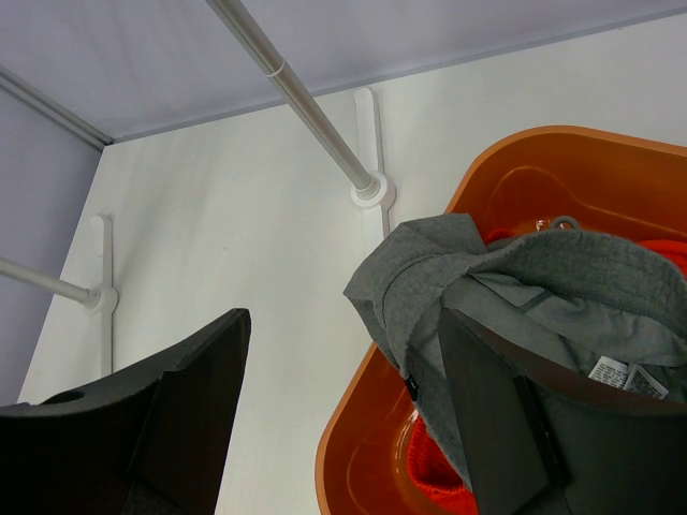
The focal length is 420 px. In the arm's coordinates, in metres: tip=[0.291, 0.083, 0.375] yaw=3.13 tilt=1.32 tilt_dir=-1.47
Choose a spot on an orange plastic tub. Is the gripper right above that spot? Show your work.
Orange plastic tub: pixel (620, 185)
Going straight down, the gripper lands at: (478, 406)
Error right in the image ≈ 0.159 m
Error up in the image ≈ 0.170 m
Image right, in the arm's axes = (cos(yaw), sin(yaw)) = (cos(3.13), sin(3.13)) = (-1.000, 0.012)
Image up, in the arm's axes = (-sin(yaw), cos(yaw)) = (-0.012, -1.000)
Move = error right * image right + error up * image up = 0.159 * (-1.000, 0.012) + 0.170 * (-0.012, -1.000) = (-0.161, -0.168) m
Goal = tip + move = (0.291, 0.083) + (-0.161, -0.168) = (0.130, -0.085) m
Distance to move = sqrt((-0.161)^2 + (-0.168)^2) = 0.233 m
Lined up (within 0.02 m)? 0.233 >= 0.02, so no
